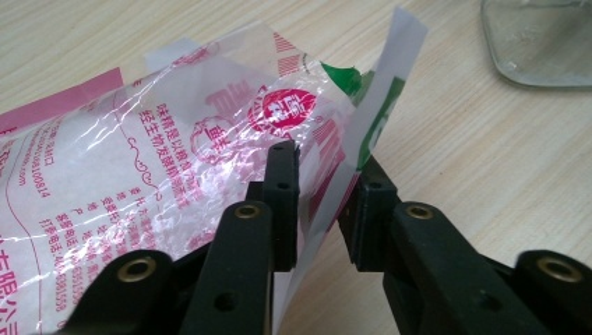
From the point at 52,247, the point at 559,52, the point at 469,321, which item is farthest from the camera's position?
the point at 559,52

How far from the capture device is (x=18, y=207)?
10.9 cm

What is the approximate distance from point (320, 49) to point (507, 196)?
123 millimetres

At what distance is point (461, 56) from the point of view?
0.166 meters

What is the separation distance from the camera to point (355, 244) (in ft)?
0.277

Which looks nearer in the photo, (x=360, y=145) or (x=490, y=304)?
(x=490, y=304)

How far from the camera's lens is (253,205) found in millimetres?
76

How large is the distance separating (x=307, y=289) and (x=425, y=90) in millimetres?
116

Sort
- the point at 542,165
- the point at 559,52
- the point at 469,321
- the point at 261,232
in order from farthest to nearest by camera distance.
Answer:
the point at 559,52
the point at 542,165
the point at 261,232
the point at 469,321

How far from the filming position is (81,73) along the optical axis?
0.189 metres

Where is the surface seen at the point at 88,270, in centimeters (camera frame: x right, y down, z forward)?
(-7.3, 3.6, 10.6)

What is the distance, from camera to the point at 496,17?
0.175 metres

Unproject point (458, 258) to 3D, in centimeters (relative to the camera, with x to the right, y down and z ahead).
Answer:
(3.1, 1.8, 5.8)

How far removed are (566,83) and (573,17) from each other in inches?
1.97

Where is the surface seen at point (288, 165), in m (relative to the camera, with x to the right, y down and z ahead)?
(-0.002, -0.001, 0.089)

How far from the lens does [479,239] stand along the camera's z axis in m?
0.127

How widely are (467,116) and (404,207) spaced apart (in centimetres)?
10.1

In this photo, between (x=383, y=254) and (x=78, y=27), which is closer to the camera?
(x=383, y=254)

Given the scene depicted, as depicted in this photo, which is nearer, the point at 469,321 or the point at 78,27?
the point at 469,321

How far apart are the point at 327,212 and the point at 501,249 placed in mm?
87

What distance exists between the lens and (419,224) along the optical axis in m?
0.070

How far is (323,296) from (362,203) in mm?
60

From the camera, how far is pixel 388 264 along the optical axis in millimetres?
77
